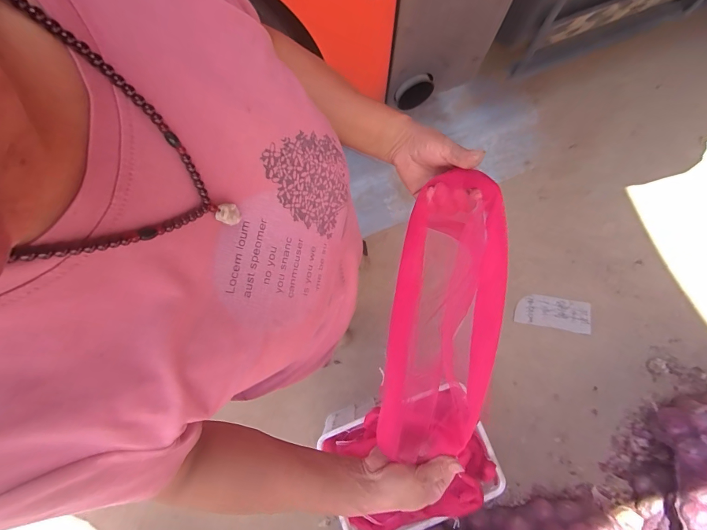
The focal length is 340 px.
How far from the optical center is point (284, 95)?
10.39 inches

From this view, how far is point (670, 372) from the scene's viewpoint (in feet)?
4.303

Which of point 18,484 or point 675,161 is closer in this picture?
point 18,484

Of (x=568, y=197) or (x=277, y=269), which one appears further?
(x=568, y=197)

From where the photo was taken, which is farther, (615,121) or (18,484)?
(615,121)

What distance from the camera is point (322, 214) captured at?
30.0cm

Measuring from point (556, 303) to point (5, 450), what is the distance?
1611mm

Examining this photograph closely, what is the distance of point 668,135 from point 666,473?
4.488 ft

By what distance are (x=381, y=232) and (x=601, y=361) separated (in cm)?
103.8

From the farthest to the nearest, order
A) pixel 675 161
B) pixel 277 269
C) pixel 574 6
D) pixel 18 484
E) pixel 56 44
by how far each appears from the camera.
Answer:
pixel 675 161, pixel 574 6, pixel 277 269, pixel 18 484, pixel 56 44

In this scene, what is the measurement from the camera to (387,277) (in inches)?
55.37

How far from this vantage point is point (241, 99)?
0.225 meters

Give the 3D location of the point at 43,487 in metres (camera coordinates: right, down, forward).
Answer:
(-0.172, 0.123, 0.186)

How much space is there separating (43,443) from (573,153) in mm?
1894

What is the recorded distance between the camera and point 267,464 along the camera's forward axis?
0.385 meters

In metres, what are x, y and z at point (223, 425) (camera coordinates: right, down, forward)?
(-0.164, 0.203, 0.423)

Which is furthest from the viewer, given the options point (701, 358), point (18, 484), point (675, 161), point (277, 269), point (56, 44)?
point (675, 161)

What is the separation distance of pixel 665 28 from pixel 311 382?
2.307m

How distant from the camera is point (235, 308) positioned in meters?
0.245

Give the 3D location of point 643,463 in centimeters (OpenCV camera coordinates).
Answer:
(105.9, 72.6, 122.3)

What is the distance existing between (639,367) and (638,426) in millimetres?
221

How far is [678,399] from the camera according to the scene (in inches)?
48.57

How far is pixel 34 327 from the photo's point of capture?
0.154 m
